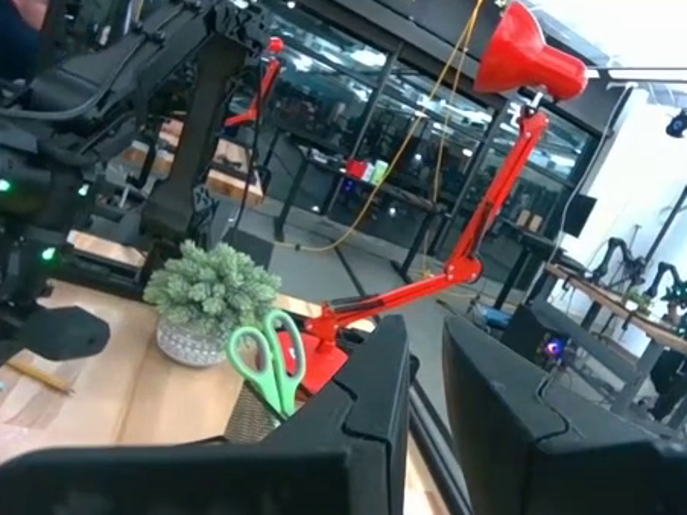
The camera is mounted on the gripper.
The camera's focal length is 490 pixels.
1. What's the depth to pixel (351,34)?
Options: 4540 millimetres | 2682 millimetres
4540 millimetres
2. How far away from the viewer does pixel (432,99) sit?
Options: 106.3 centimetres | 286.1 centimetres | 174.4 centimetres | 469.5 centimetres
469.5 centimetres
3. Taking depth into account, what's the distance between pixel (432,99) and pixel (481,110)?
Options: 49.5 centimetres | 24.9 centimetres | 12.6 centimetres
49.5 centimetres
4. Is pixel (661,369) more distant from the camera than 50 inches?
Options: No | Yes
Yes
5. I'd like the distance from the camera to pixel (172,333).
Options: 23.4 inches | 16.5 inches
23.4 inches
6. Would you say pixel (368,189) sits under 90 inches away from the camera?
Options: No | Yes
No
